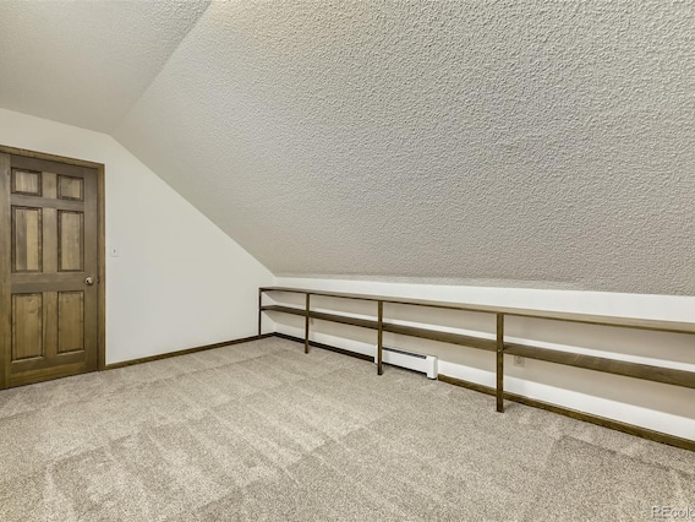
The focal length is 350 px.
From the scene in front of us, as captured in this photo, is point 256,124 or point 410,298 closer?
point 256,124

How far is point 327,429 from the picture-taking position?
7.37ft

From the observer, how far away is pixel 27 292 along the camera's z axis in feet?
9.64

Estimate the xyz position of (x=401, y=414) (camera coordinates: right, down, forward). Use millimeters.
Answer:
(378, 1077, 2476)

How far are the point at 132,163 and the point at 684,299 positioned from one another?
460cm

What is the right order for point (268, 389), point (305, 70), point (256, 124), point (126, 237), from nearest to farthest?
point (305, 70), point (256, 124), point (268, 389), point (126, 237)

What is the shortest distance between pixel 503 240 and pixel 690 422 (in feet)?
4.82

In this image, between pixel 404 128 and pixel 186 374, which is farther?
pixel 186 374

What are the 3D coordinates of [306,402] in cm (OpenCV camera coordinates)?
(-32, 108, 267)

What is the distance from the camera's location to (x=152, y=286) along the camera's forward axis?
145 inches

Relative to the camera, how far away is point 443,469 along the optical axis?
1834mm

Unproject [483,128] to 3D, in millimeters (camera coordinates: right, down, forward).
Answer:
(654, -639, 1709)

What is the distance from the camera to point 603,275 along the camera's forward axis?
7.45ft

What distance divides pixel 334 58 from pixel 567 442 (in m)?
2.51

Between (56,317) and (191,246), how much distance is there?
1388 millimetres

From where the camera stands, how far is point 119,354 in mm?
3457

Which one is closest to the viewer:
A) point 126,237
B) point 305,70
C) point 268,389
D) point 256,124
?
point 305,70

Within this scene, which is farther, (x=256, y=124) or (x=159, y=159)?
(x=159, y=159)

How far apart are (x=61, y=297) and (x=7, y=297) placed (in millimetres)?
365

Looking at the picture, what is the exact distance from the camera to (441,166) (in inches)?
78.9

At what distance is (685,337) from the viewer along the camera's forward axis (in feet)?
6.99

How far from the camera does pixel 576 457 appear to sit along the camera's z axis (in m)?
1.96

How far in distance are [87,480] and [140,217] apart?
2.58 m
